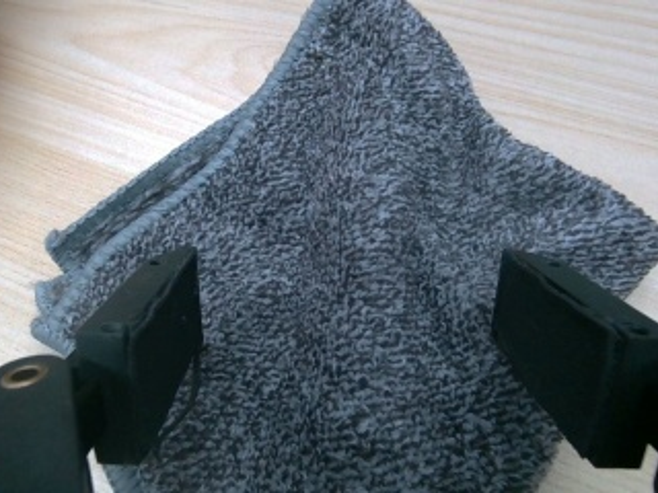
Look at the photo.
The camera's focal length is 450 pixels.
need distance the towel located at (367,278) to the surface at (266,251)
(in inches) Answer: 1.2 in
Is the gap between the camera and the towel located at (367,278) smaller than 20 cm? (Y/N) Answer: Y
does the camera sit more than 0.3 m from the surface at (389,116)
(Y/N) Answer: N
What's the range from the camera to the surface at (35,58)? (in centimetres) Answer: 18.6 cm
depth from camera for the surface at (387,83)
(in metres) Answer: 0.156 m
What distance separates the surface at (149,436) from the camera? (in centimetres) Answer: 7.0 cm
